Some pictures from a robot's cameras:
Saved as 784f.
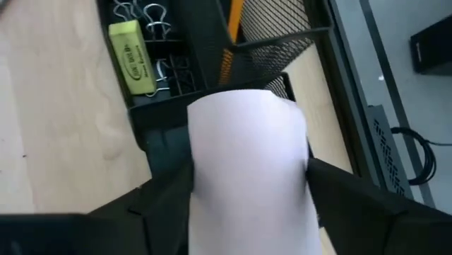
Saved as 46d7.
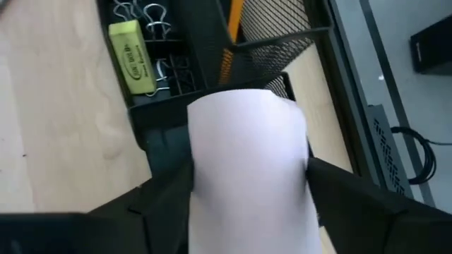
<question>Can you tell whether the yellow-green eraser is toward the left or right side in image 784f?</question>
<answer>left</answer>
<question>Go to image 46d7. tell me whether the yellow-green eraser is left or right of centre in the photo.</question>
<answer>left</answer>
